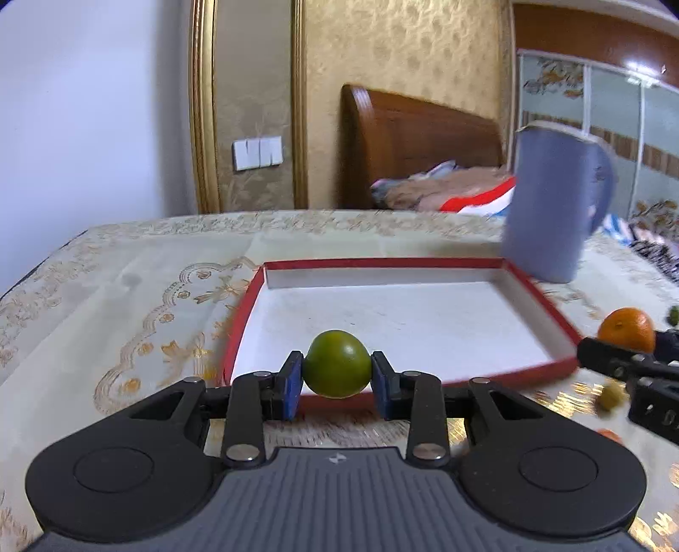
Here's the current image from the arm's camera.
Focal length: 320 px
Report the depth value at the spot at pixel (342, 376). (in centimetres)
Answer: 13.6 centimetres
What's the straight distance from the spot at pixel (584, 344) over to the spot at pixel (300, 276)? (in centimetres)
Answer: 30.3 centimetres
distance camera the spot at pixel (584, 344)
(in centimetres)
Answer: 14.3 centimetres
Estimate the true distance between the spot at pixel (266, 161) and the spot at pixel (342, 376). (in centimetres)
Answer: 96.9 centimetres
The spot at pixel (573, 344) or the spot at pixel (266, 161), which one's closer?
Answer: The spot at pixel (573, 344)
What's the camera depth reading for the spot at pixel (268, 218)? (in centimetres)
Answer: 62.4 centimetres
